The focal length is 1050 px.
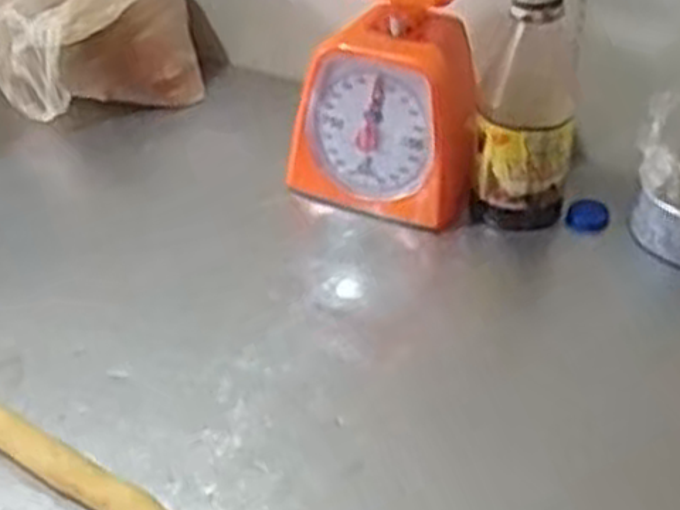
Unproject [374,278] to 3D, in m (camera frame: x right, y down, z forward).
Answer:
(0.022, 0.017, 0.734)

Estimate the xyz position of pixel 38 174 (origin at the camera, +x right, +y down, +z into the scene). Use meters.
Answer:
(-0.243, -0.065, 0.834)

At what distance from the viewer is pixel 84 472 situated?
564mm

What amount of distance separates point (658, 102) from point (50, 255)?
43.3 centimetres

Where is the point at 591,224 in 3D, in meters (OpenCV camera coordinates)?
(0.172, -0.020, 0.771)

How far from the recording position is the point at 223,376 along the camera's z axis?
2.127ft

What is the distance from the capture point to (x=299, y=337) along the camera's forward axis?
0.681 metres

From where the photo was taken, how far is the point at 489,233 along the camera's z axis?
30.16 inches

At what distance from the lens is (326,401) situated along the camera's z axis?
0.638 meters

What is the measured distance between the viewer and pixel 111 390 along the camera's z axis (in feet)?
2.110

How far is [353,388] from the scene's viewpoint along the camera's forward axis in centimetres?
64.9

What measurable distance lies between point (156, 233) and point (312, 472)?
0.261 meters

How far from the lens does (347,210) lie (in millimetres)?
788

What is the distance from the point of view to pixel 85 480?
56.3 centimetres

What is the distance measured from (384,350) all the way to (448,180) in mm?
145
